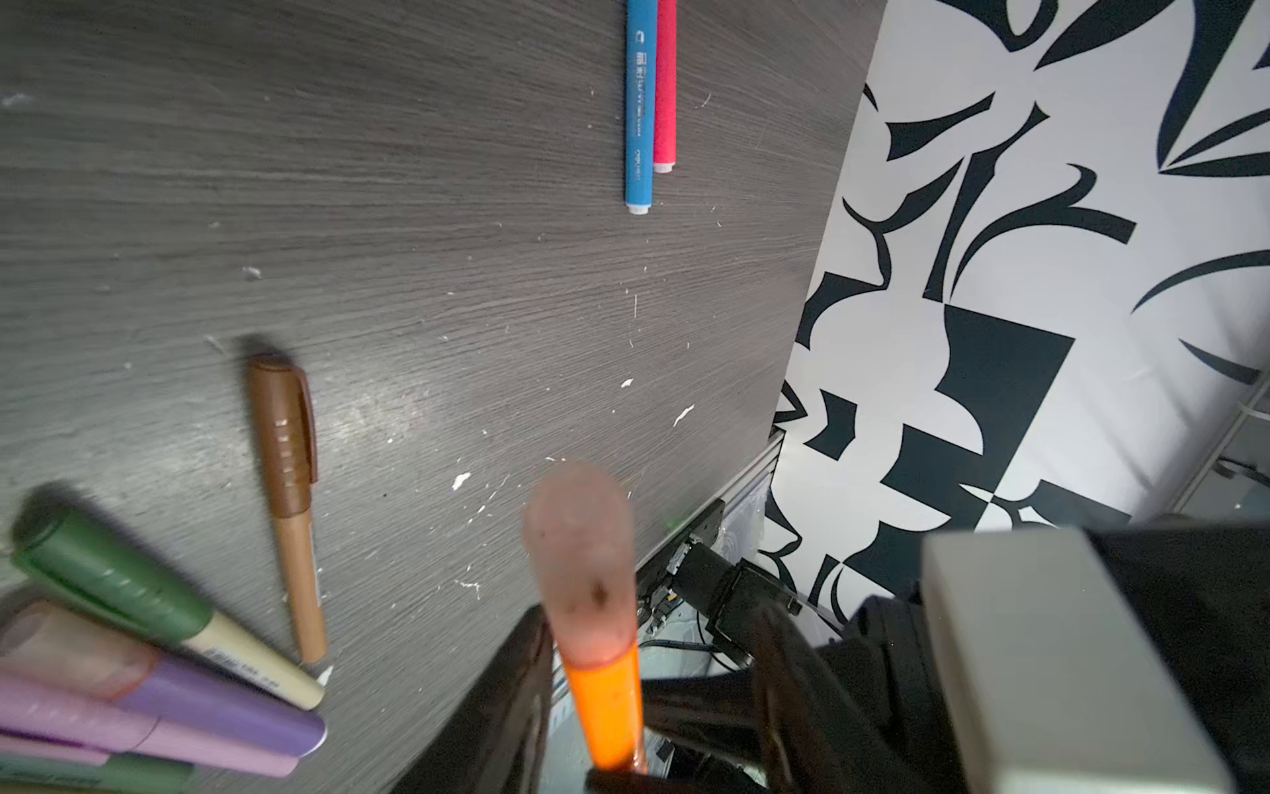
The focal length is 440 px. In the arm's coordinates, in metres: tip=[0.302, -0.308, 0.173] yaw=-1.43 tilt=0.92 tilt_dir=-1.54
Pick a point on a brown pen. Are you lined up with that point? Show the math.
Brown pen: pixel (275, 378)
Where the gripper would land, going straight down: (336, 386)
Offset right in the image ~ -0.018 m
Offset up in the image ~ 0.016 m
Image right, in the arm's axes = (cos(yaw), sin(yaw)) = (cos(-1.43), sin(-1.43)) = (0.140, -0.990)
Image up, in the arm's axes = (-sin(yaw), cos(yaw)) = (0.990, 0.140)
Move = offset right * image right + offset up * image up = -0.018 * (0.140, -0.990) + 0.016 * (0.990, 0.140) = (0.013, 0.020) m
Target = tip + move = (0.302, -0.308) + (0.013, 0.020) = (0.315, -0.288) m
Length of the move = sqrt(0.013**2 + 0.020**2) = 0.024 m
Lined up (within 0.02 m)? 0.024 >= 0.02, so no
